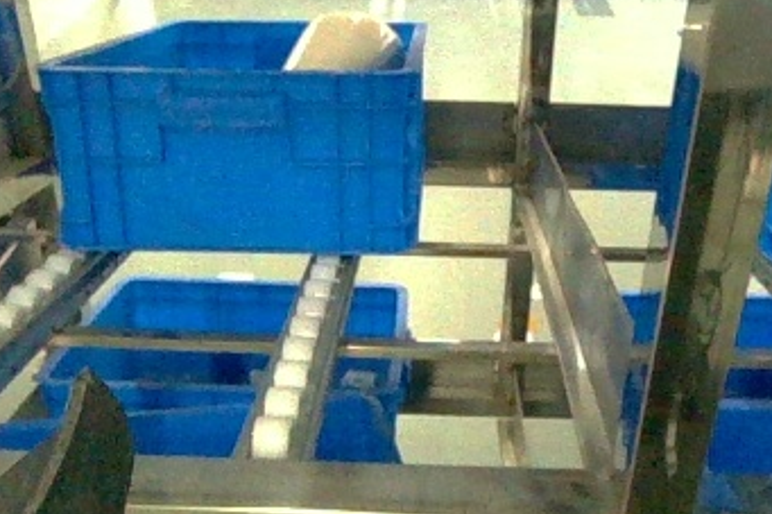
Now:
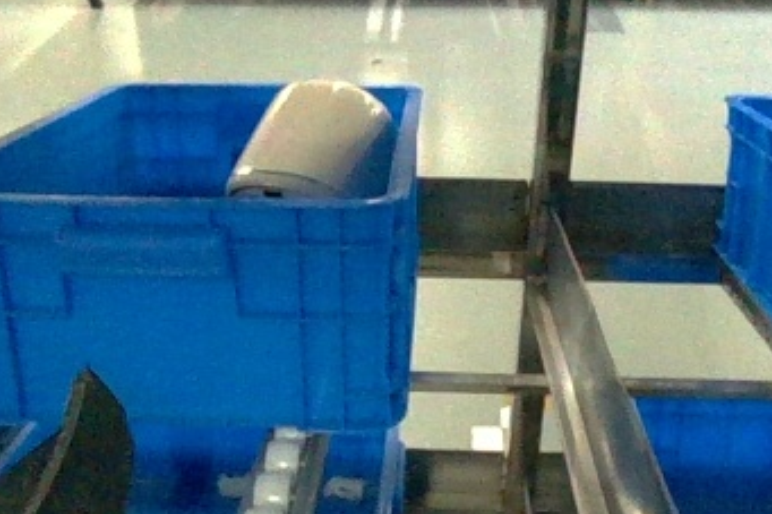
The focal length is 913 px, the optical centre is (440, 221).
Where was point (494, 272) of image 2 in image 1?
[487, 181]
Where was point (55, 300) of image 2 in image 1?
[153, 151]
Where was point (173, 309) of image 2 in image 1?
[242, 158]
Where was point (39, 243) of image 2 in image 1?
[143, 106]
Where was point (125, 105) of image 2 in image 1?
[180, 38]
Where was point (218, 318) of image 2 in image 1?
[276, 165]
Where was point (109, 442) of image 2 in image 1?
on the gripper
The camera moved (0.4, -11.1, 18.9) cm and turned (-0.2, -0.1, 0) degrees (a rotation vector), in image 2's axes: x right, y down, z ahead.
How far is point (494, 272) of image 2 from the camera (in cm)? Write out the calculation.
In image 1: (487, 181)
Lens distortion: small
Without the rotation = (487, 181) rotated by (0.2, 0.1, 0) degrees = (489, 178)
Shift in y = 178 - 272 = -94 px
Pixels from centre = 178 - 221 = -43 px
Depth = (focal length * move down - pixels from centre * move ahead) / shift = (913 * (-11.1) - (-43) * 18.9) / (-94) = (-10134.3 - (-812.7)) / (-94) = -9321.6 / (-94) = 99.2 cm
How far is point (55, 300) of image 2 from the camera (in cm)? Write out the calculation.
In image 1: (153, 151)
Lens distortion: small
Without the rotation = (153, 151) rotated by (0.2, 0.1, 0) degrees = (155, 148)
Shift in y = 148 - 300 = -152 px
Pixels from centre = 148 - 221 = -73 px
Depth = (focal length * move down - pixels from centre * move ahead) / shift = (913 * (-11.1) - (-73) * 18.9) / (-152) = (-10134.3 - (-1379.7)) / (-152) = -8754.6 / (-152) = 57.6 cm
